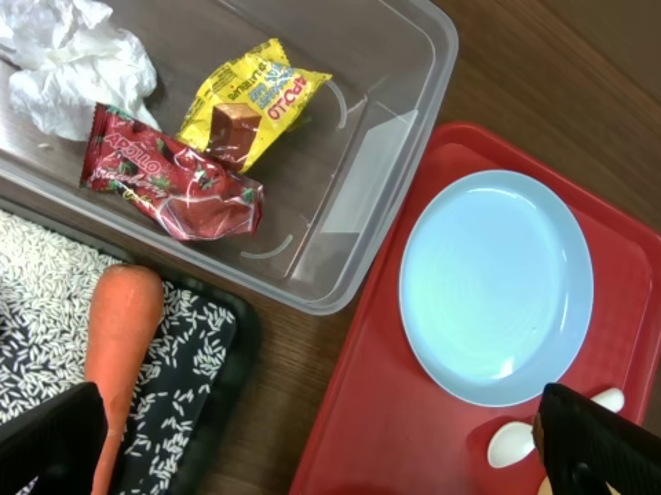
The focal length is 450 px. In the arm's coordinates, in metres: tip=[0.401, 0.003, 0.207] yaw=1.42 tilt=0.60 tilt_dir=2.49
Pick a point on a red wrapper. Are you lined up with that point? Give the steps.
Red wrapper: at (171, 179)
Spot straight below the gripper: (222, 316)
Gap right in the picture: about -0.034 m
Gap up in the picture: about 0.083 m
Picture right, in the arm's axes = (cos(yaw), sin(yaw)) = (cos(1.42), sin(1.42)) = (0.150, 0.989)
Picture up, in the arm's axes = (-sin(yaw), cos(yaw)) = (-0.989, 0.150)
Move = gap right * picture right + gap up * picture up = -0.034 * (0.150, 0.989) + 0.083 * (-0.989, 0.150) = (-0.087, -0.021) m
Target = tip + move = (0.401, 0.003) + (-0.087, -0.021) = (0.314, -0.018) m
Distance to move = sqrt((-0.087)^2 + (-0.021)^2) = 0.089 m
Lined up (within 0.02 m)? 0.089 >= 0.02, so no
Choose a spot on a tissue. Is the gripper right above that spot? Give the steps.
Tissue: at (62, 62)
Spot straight below the gripper: (222, 316)
Gap right in the picture: about -0.092 m
Gap up in the picture: about 0.142 m
Picture right, in the arm's axes = (cos(yaw), sin(yaw)) = (cos(1.42), sin(1.42)) = (0.150, 0.989)
Picture up, in the arm's axes = (-sin(yaw), cos(yaw)) = (-0.989, 0.150)
Move = gap right * picture right + gap up * picture up = -0.092 * (0.150, 0.989) + 0.142 * (-0.989, 0.150) = (-0.154, -0.070) m
Target = tip + move = (0.401, 0.003) + (-0.154, -0.070) = (0.247, -0.067) m
Distance to move = sqrt((-0.154)^2 + (-0.070)^2) = 0.169 m
Lined up (within 0.02 m)? 0.169 >= 0.02, so no
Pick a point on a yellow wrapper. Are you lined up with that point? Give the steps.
Yellow wrapper: at (255, 102)
Spot straight below the gripper: (222, 316)
Gap right in the picture: about 0.013 m
Gap up in the picture: about 0.133 m
Picture right, in the arm's axes = (cos(yaw), sin(yaw)) = (cos(1.42), sin(1.42)) = (0.150, 0.989)
Picture up, in the arm's axes = (-sin(yaw), cos(yaw)) = (-0.989, 0.150)
Move = gap right * picture right + gap up * picture up = 0.013 * (0.150, 0.989) + 0.133 * (-0.989, 0.150) = (-0.130, 0.033) m
Target = tip + move = (0.401, 0.003) + (-0.130, 0.033) = (0.271, 0.036) m
Distance to move = sqrt((-0.130)^2 + 0.033^2) = 0.134 m
Lined up (within 0.02 m)? 0.134 >= 0.02, so no
